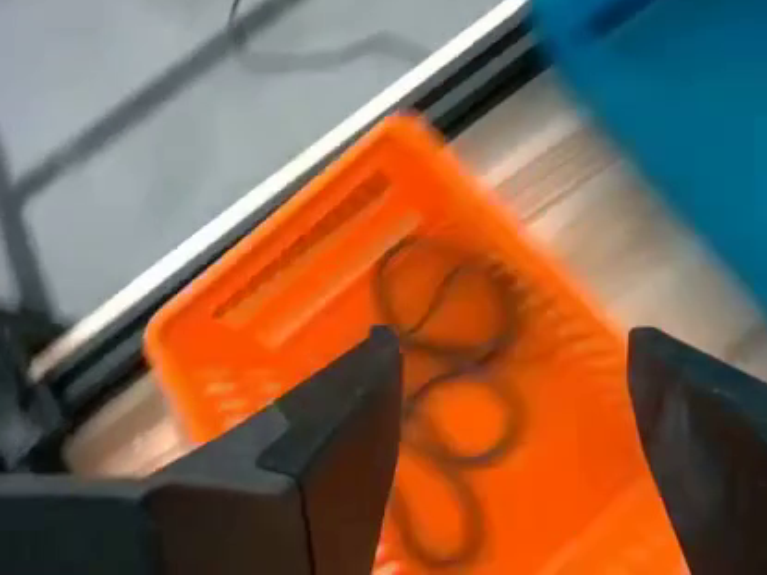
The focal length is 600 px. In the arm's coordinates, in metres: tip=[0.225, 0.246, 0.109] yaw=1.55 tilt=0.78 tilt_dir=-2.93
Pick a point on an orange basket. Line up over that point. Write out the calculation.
Orange basket: pixel (546, 507)
Going straight down, the gripper lands at: (563, 422)
Offset right in the image ≈ -0.007 m
Offset up in the image ≈ -0.026 m
Image right, in the arm's axes = (cos(yaw), sin(yaw)) = (cos(1.55), sin(1.55)) = (0.021, 1.000)
Image up, in the arm's axes = (-sin(yaw), cos(yaw)) = (-1.000, 0.021)
Move = offset right * image right + offset up * image up = -0.007 * (0.021, 1.000) + (-0.026) * (-1.000, 0.021) = (0.026, -0.008) m
Target = tip + move = (0.225, 0.246) + (0.026, -0.008) = (0.251, 0.238) m
Length of the move = sqrt(0.026^2 + (-0.008)^2) = 0.027 m
Lined up before the move (within 0.02 m)? 0.027 >= 0.02, so no
